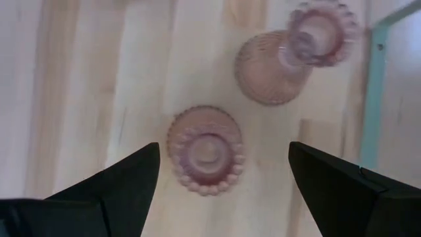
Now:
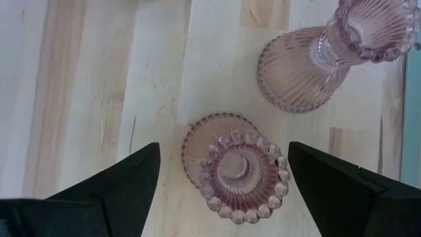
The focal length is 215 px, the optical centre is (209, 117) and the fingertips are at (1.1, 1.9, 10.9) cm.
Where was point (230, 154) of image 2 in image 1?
[202, 141]
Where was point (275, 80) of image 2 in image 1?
[250, 77]
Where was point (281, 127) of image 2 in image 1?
[257, 117]
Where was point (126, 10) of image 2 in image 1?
[116, 9]
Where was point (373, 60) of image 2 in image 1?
[318, 66]
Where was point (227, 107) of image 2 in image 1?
[208, 100]
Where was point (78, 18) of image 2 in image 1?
[72, 16]
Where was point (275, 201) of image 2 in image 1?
[232, 178]
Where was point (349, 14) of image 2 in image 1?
[302, 26]
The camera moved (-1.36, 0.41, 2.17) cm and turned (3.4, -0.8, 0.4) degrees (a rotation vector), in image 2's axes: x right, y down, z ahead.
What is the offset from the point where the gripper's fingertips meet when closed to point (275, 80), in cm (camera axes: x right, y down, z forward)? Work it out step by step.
Same point in image 1: (250, 77)
Lens distortion: small
With the camera's turn undone = (250, 77) rotated by (-3.4, 0.8, -0.4) degrees = (252, 90)
Shift in x = 252 - 275 = -23 px
Pixels from centre = 252 - 209 = 43 px
Depth = (focal length × move right - pixels from centre × move ahead) / shift = (215 × (-1.36) - 43 × 2.17) / (-23) = (-292.4 - 93.31) / (-23) = -385.71 / (-23) = 16.8 cm
Right of the camera = (x - centre x) × depth / focal length = (275 - 209) × 16.8 / 215 = 5.2 cm
Down from the camera = (y - centre y) × depth / focal length = (80 - 117) × 16.8 / 215 = -2.9 cm
From the fingertips = (right, down, depth) - fingertips = (5.2, -2.9, 16.8) - (1.1, 1.9, 10.9) = (4.1, -4.8, 5.9) cm
Would closing now pinch that exact spot? no
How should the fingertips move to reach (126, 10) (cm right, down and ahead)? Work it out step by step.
Same point in image 1: (116, 9)
Lens distortion: small
With the camera's turn undone = (116, 9) rotated by (-3.4, 0.8, -0.4) degrees = (121, 26)
Shift in y = 26 - 10 = 16 px
Pixels from centre = 26 - 117 = -91 px
Depth = (focal length × move down - pixels from centre × move ahead) / shift = (215 × 0.41 - (-91) × 2.17) / 16 = (88.15 - (-197.47)) / 16 = 285.62 / 16 = 17.9 cm
Right of the camera ≈ -7.0 cm
Down from the camera ≈ -9.1 cm
From the fingertips = (right, down, depth) - fingertips = (-7.0, -9.1, 17.9) - (1.1, 1.9, 10.9) = (-8.1, -11.0, 7.0) cm
Would closing now pinch that exact spot? no
